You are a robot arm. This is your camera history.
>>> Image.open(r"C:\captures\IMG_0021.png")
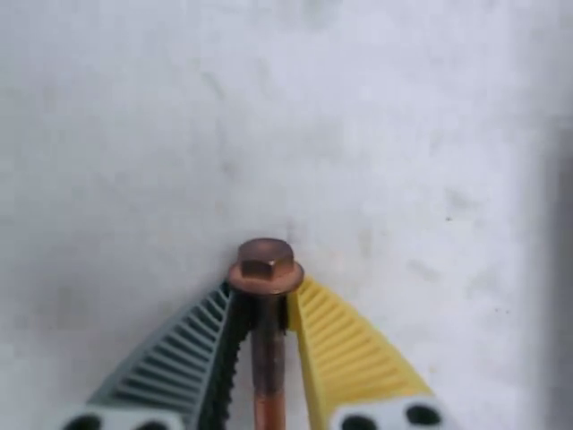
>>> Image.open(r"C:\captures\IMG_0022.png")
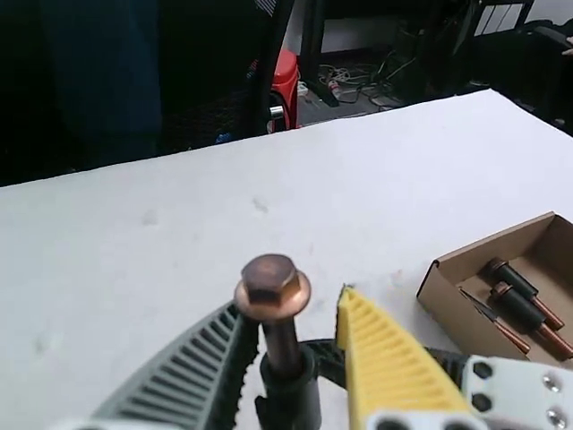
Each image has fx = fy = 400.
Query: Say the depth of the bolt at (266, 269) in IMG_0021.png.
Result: About 112 millimetres.
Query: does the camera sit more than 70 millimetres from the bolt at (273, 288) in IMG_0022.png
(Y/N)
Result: Y.
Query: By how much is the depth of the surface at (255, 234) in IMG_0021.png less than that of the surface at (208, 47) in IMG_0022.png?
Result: 565 millimetres.
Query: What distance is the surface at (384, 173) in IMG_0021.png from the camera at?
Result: About 124 millimetres.
